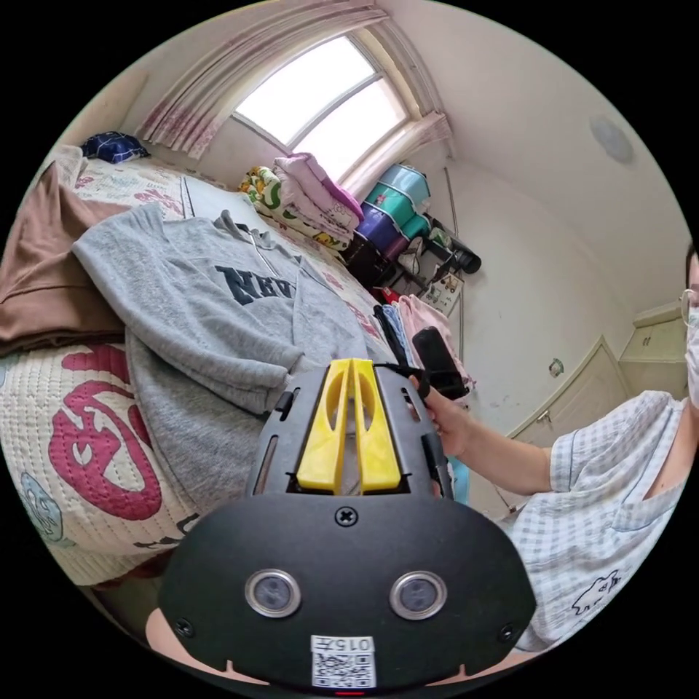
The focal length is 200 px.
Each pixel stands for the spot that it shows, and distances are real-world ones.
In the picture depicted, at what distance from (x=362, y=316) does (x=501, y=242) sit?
10.001ft

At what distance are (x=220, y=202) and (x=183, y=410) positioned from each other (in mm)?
1335

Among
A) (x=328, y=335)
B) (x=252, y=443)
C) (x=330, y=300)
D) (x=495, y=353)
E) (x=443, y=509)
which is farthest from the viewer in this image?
(x=495, y=353)

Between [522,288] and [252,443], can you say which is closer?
[252,443]

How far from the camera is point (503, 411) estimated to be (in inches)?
102.21

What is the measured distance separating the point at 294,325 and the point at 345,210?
6.020ft

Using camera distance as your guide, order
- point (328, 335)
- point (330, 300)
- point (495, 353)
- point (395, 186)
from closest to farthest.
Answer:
1. point (328, 335)
2. point (330, 300)
3. point (395, 186)
4. point (495, 353)

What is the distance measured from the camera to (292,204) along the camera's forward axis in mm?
1374

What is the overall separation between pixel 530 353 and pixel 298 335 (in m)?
3.37

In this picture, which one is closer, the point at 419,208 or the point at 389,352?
the point at 389,352

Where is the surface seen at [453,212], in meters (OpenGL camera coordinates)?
(1.756, 2.428, -2.712)

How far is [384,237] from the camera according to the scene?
252.8cm

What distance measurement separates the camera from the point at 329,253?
2.02 meters

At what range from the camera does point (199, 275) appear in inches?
13.69

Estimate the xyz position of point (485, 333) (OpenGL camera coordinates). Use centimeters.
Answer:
(204.6, 33.2, -270.8)

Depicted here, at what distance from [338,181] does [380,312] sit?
256.0 cm

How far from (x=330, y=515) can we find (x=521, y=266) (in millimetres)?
3690

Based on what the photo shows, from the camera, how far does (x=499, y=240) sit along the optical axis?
240.2 centimetres

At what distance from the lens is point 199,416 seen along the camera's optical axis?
18.1 cm

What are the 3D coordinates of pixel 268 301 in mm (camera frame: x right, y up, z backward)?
(-202, 133, -465)

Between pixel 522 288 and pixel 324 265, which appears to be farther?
pixel 522 288

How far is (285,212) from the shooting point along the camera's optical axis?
1433 mm

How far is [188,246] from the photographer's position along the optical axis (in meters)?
0.40
